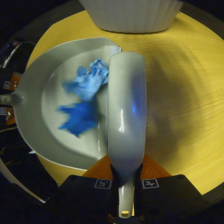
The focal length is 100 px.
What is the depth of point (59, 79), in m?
0.142
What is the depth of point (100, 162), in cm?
9.8
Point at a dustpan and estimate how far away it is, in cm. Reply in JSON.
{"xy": [49, 93], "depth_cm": 14.5}
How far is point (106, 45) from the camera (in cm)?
13.2
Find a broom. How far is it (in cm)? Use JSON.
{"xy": [126, 112], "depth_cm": 8.3}
